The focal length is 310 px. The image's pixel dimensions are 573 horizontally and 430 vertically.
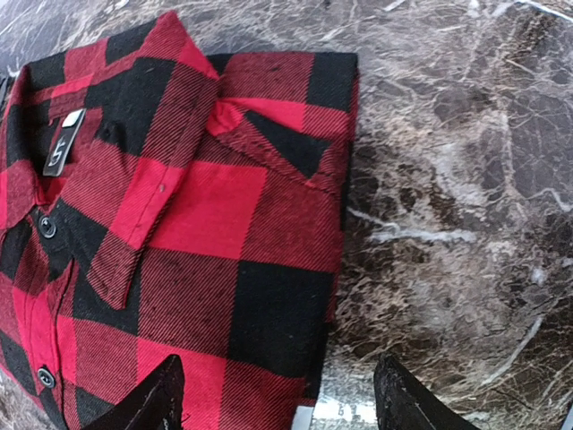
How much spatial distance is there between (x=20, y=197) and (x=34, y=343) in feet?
0.258

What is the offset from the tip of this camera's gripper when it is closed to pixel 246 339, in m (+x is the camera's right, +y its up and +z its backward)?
(-0.012, 0.008, -0.009)

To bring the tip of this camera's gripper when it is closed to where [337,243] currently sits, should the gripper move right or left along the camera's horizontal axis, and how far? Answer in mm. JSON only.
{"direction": "right", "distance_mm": 20}

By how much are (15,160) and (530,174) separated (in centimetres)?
26.4

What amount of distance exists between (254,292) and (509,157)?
0.125m

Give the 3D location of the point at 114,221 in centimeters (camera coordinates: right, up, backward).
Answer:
(-6.5, -0.2, -11.0)

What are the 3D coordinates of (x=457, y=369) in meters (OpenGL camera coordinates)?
(0.080, -0.069, -0.109)

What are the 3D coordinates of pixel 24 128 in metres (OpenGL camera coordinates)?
(-0.154, 0.053, -0.137)

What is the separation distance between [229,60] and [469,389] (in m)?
0.188

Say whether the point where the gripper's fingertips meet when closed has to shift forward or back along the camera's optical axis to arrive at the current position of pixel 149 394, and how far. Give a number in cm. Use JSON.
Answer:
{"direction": "back", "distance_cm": 2.7}

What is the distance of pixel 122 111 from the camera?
0.343 ft

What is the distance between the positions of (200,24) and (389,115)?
122 millimetres

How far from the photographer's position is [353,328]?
123 mm

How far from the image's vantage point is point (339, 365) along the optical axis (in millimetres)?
123

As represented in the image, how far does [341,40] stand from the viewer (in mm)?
133

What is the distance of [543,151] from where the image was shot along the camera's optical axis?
10.5 centimetres

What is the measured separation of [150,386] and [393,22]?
0.181 meters

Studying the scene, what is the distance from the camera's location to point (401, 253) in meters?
0.120

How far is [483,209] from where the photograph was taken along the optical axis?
11.2 centimetres

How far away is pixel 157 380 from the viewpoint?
0.073m

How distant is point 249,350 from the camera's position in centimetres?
10.2

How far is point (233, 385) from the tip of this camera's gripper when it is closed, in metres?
0.022
